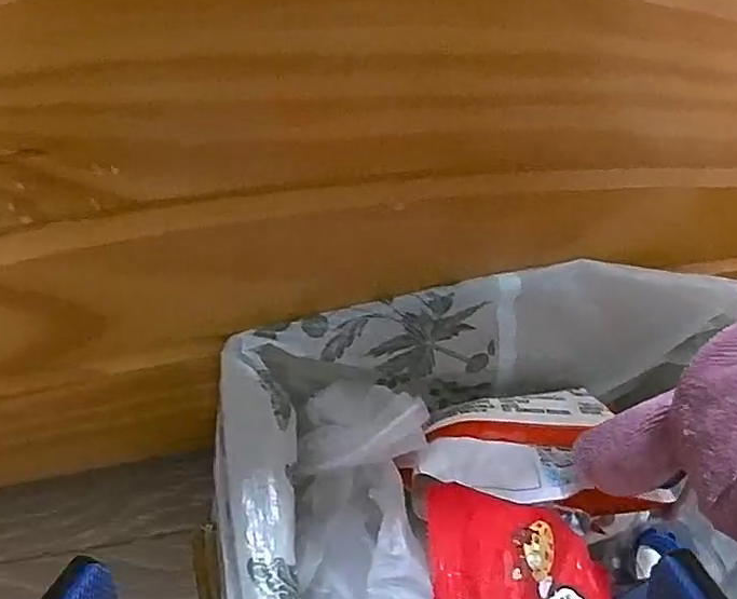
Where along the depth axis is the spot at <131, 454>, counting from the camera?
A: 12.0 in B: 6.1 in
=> A
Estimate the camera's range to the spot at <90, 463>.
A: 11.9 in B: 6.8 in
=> A
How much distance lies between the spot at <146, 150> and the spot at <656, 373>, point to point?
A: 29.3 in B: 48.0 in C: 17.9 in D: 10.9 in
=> D
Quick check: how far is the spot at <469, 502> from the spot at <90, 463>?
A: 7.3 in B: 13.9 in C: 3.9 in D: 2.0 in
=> A
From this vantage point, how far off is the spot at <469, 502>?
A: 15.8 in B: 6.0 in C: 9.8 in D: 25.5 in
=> C
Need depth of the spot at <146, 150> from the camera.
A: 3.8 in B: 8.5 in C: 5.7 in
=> C
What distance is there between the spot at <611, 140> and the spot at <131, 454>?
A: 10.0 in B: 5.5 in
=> A
